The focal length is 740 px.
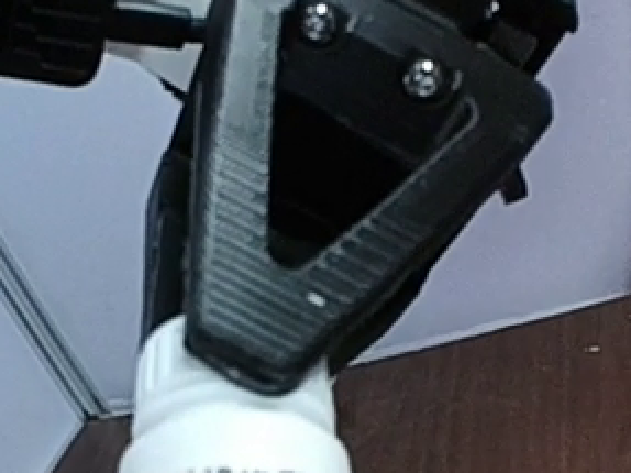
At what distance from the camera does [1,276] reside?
2.775ft

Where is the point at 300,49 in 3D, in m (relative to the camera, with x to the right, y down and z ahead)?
(-0.002, -0.033, 0.130)

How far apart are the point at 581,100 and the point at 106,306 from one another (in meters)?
0.577

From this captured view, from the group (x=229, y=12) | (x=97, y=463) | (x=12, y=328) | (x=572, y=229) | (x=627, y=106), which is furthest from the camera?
(x=12, y=328)

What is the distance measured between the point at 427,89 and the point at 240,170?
42 mm

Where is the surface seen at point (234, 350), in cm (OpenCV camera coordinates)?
(-1.0, 1.5, 9.3)

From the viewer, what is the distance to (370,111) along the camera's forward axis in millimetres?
133

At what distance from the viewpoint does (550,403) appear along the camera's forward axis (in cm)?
55.7

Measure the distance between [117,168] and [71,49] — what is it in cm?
63.8

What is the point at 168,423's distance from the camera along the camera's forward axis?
0.091m

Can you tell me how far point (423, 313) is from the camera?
76.7cm

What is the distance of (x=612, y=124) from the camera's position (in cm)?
63.7

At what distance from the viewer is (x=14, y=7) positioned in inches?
5.77

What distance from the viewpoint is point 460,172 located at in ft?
0.396

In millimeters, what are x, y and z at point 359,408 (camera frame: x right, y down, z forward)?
(42, 155, 664)

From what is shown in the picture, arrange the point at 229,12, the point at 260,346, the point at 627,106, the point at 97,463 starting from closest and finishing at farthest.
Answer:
the point at 260,346, the point at 229,12, the point at 627,106, the point at 97,463

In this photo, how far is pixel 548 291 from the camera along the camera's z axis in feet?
2.363

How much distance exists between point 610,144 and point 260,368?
0.629 metres

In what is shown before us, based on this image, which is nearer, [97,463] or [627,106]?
[627,106]

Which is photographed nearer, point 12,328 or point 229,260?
point 229,260

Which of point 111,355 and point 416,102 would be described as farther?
point 111,355

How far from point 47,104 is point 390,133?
70.5 centimetres

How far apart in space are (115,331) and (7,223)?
0.187m
